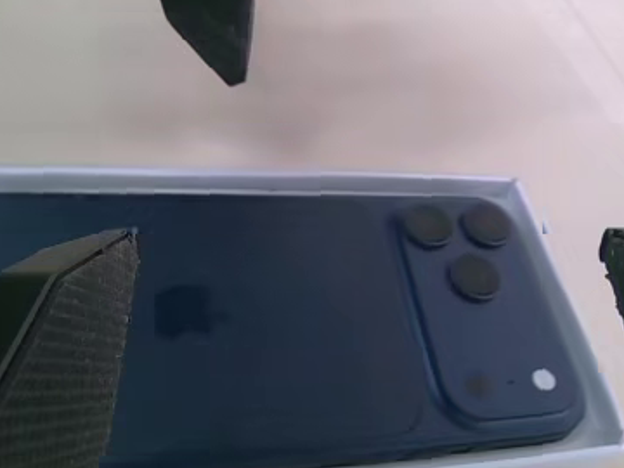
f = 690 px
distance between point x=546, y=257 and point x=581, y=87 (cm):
10.9
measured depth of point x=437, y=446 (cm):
16.7
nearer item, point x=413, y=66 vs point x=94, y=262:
point x=94, y=262
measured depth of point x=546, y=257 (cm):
20.9
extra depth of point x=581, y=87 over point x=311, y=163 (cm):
5.8
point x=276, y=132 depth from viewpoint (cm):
23.0
